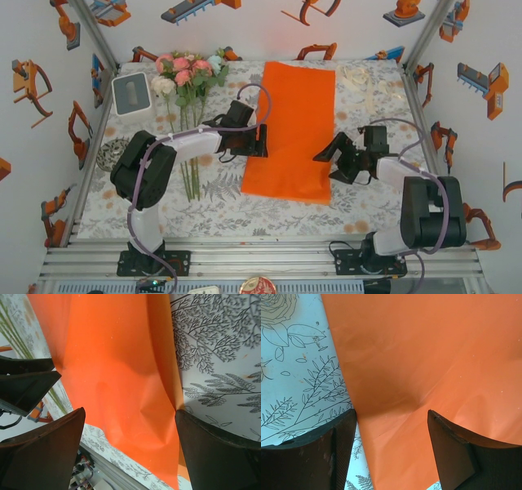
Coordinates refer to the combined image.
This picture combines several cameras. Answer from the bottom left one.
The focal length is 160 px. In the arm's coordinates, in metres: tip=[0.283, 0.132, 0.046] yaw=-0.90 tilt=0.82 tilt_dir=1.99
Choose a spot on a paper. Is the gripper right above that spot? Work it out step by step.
Paper: pixel (114, 367)
Going straight down, the gripper lands at: (150, 397)
Error right in the image ~ -0.056 m
Error up in the image ~ 0.011 m
Image right, in the arm's axes = (cos(yaw), sin(yaw)) = (cos(-0.90), sin(-0.90)) = (0.622, -0.783)
Image up, in the arm's axes = (-sin(yaw), cos(yaw)) = (0.783, 0.622)
Move = error right * image right + error up * image up = -0.056 * (0.622, -0.783) + 0.011 * (0.783, 0.622) = (-0.026, 0.051) m
Goal = tip + move = (0.283, 0.132) + (-0.026, 0.051) = (0.257, 0.183) m
Length of the move = sqrt((-0.026)**2 + 0.051**2) = 0.057 m
Lined up (within 0.02 m)? 0.057 >= 0.02, so no
